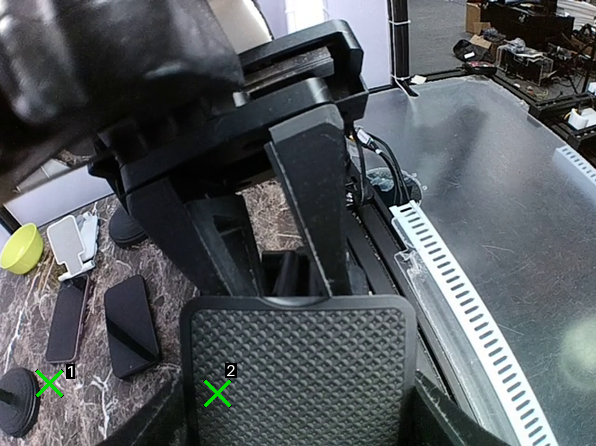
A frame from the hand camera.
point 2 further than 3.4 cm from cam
Yep
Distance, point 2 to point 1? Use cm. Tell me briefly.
The distance is about 44.1 cm.
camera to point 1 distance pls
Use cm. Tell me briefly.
Maybe 32.4 cm.
